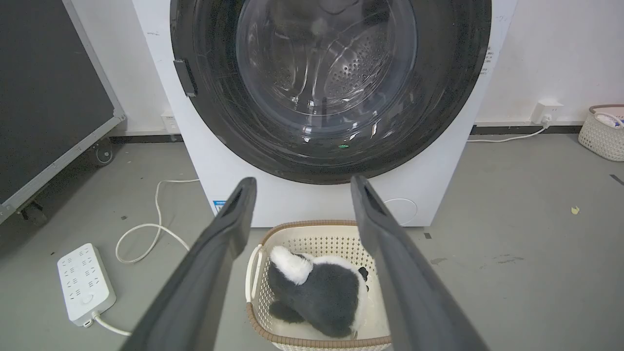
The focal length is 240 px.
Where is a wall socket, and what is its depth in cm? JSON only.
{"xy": [547, 110], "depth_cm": 95.5}
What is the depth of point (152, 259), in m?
0.67
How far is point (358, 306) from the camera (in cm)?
44.2
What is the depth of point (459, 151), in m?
0.51
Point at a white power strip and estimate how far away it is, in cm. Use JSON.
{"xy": [89, 296], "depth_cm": 55.8}
